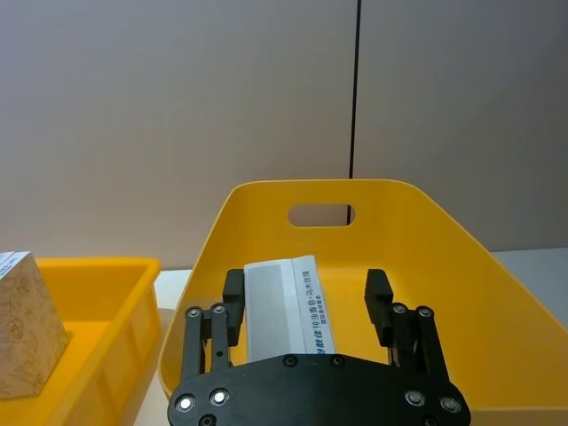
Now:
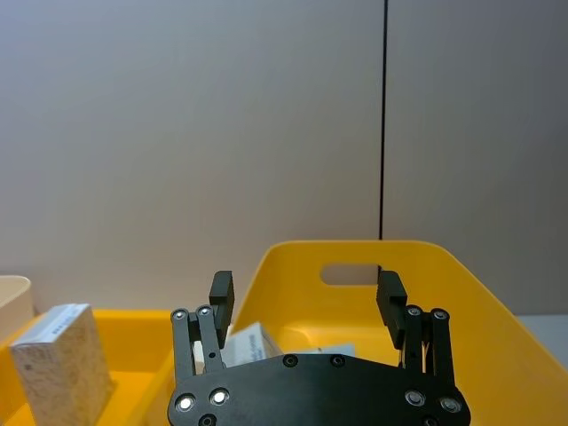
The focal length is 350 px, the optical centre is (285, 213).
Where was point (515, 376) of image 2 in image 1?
[484, 309]
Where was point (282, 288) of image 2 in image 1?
[249, 231]
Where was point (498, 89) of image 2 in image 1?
[481, 12]
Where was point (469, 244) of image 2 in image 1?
[439, 183]
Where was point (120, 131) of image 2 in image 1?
[51, 52]
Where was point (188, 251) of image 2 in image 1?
[145, 193]
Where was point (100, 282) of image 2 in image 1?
[47, 229]
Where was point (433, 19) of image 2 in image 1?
out of view
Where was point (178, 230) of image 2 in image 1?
[132, 170]
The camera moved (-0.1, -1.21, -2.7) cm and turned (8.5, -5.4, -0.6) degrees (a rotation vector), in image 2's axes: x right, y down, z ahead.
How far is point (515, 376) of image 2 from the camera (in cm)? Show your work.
In image 1: (484, 309)
Lens distortion: small
With the camera's turn undone = (484, 309) rotated by (-8.5, 5.4, 0.6) degrees = (542, 379)
Shift in x = 542 - 515 = 27 px
Pixels from centre = 542 - 285 = 257 px
Depth = (focal length * move right - pixels from centre * move ahead) / shift = (350 * (-0.1) - 257 * (-2.7)) / 27 = (-35 - (-693.9)) / 27 = 658.9 / 27 = 24.4 cm
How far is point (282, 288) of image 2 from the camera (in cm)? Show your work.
In image 1: (249, 231)
Lens distortion: small
With the camera's turn undone = (249, 231) rotated by (-8.5, 5.4, 0.6) degrees = (281, 283)
Shift in y = 283 - 288 = -5 px, too small to triangulate
Depth: about 43.2 cm
